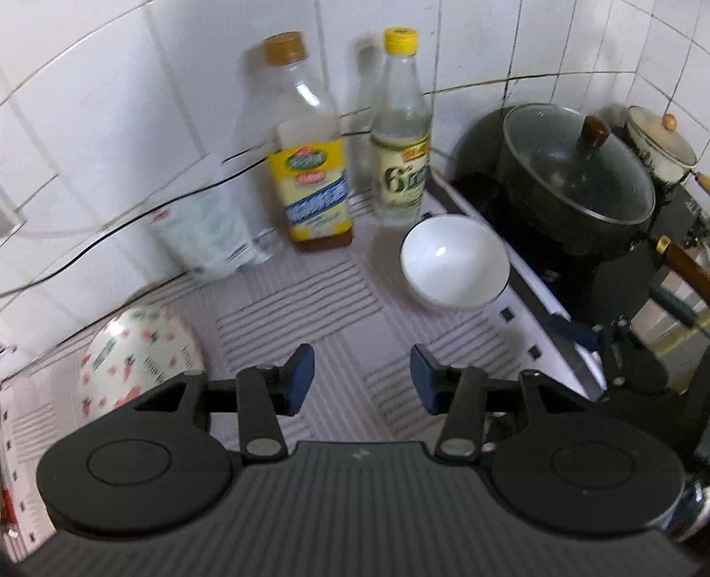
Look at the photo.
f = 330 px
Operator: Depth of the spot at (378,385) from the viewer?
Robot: 335 mm.
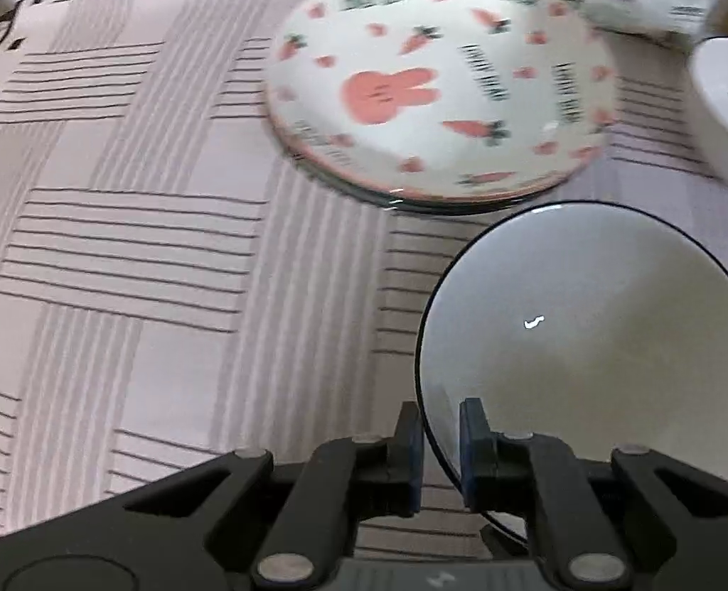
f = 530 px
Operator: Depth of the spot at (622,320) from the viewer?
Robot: 169 mm.
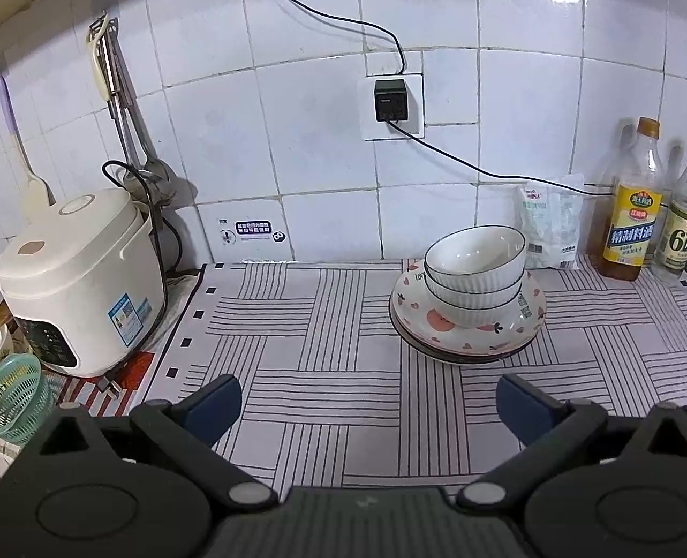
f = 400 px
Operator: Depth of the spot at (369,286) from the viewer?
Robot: 605 mm.
